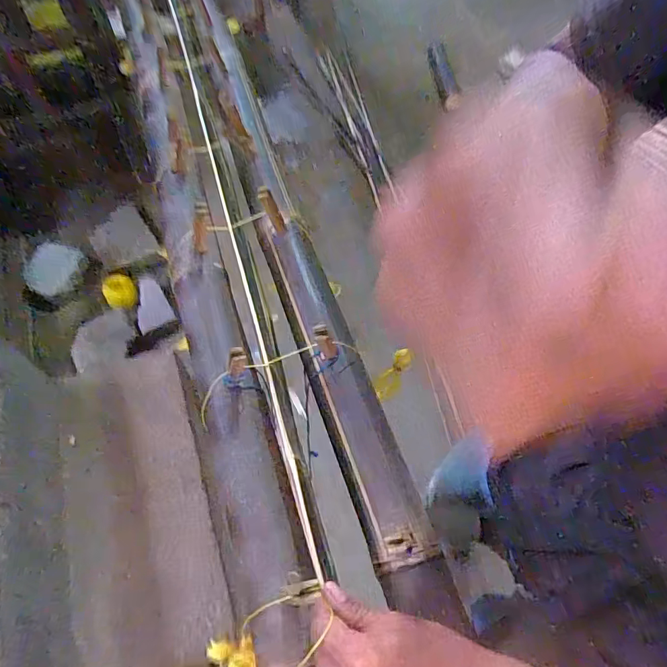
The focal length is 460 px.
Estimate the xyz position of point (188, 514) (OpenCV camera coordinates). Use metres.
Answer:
(-0.341, 0.425, 1.086)

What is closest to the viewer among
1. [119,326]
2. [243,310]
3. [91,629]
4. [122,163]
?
[243,310]

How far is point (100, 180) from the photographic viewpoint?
1353 millimetres

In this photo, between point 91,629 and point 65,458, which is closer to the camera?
point 91,629

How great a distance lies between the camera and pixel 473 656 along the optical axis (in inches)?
11.43

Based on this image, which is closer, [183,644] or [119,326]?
[183,644]

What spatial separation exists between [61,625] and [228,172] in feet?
2.798

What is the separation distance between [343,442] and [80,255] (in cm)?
146.4

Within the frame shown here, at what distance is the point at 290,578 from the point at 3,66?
4.249 ft

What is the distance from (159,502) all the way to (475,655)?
3.110ft

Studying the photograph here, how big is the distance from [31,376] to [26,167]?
0.631 meters

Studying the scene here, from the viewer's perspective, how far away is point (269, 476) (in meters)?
0.408

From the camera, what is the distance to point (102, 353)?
1.388m

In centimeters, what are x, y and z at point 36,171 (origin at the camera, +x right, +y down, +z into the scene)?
(-82.1, -44.9, 127.7)

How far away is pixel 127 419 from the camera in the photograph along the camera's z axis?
1.130 metres

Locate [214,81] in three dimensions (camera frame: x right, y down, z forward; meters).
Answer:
(-0.184, -0.391, 0.716)

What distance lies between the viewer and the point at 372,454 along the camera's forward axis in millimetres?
426

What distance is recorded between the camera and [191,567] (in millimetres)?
1010

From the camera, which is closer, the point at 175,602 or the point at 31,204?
the point at 175,602

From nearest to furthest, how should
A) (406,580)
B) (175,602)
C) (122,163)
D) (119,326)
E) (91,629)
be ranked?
1. (406,580)
2. (91,629)
3. (175,602)
4. (122,163)
5. (119,326)

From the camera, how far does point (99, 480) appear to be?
1.033 m

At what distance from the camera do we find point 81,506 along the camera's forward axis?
3.220ft

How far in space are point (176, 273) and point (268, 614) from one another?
0.344 metres
